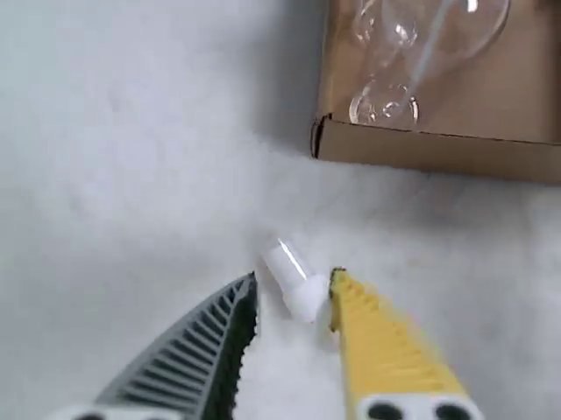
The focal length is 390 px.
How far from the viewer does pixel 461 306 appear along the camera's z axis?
196 millimetres

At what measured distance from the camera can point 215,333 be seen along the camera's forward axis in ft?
0.33

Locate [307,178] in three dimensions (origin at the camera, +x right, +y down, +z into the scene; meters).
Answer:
(0.014, -0.018, 0.214)

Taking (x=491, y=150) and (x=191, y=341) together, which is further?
(x=491, y=150)

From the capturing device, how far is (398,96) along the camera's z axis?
0.22 meters

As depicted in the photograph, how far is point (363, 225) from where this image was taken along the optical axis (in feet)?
0.68

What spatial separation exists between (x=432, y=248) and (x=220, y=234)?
0.360ft

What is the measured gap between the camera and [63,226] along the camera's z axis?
21.0 cm

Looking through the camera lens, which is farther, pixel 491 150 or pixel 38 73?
pixel 38 73

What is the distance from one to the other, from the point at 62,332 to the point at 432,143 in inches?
7.78

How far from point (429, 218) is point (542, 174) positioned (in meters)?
0.06

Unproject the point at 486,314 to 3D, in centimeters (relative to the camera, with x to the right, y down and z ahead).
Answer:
(10.1, 5.1, 19.5)

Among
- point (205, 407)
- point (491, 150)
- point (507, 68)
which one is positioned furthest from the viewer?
point (507, 68)

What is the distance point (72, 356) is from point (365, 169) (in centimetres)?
17.6

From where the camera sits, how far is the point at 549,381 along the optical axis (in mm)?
188

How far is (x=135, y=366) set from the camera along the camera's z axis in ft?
0.29

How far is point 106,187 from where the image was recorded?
215 mm

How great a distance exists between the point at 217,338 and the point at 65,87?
0.20 meters

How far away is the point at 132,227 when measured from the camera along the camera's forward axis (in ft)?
0.69

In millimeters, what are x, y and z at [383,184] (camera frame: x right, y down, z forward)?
(54, -15, 212)

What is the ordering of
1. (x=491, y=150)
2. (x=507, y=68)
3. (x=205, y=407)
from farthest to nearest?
(x=507, y=68) → (x=491, y=150) → (x=205, y=407)

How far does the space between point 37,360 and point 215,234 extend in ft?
0.34
